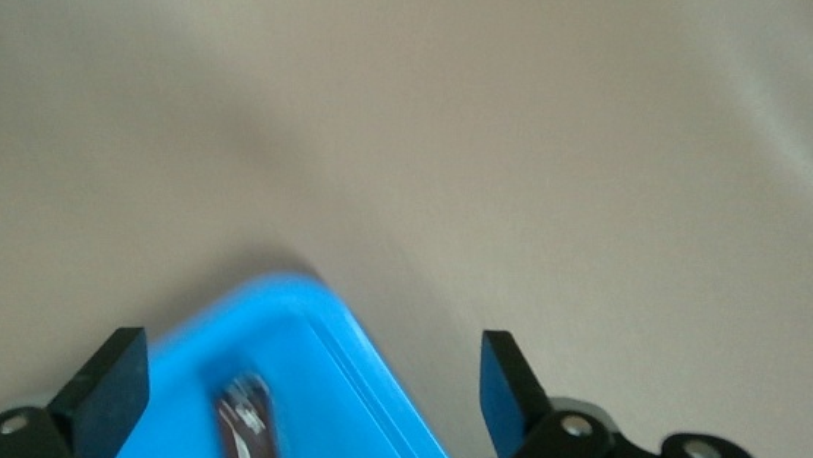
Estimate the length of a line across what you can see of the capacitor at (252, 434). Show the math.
Actual size: about 2.5 cm
Endpoints: (221, 440), (273, 431)
Size in the image = sqrt((273 - 221)^2 + (440 - 431)^2) = 53 px
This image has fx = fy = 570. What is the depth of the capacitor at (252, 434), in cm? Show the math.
Depth = focal length * actual size / size in the image = 570 * 2.5 / 53 = 26.9 cm
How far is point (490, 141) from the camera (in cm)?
30.9
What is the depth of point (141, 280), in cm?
29.3
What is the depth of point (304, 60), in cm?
29.9
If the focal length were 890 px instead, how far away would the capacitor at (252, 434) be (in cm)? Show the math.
Depth = focal length * actual size / size in the image = 890 * 2.5 / 53 = 42.0 cm
